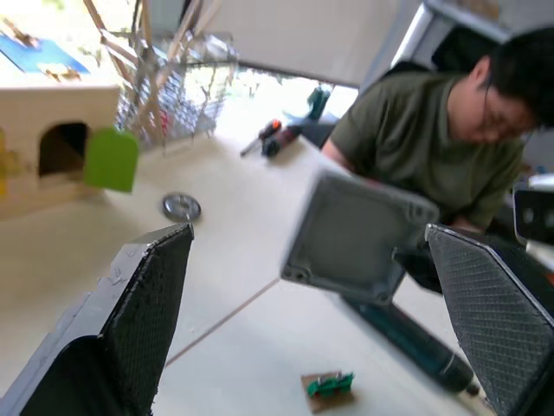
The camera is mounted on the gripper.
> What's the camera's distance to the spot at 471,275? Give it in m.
~0.082 meters.
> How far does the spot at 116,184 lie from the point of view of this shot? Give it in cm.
~38.1 centimeters.
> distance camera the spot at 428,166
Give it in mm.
~890 millimeters.
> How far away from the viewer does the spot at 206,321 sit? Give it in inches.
~12.9 inches.
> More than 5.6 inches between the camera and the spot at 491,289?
No.
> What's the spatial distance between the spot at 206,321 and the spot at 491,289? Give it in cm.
~29.4 centimeters.
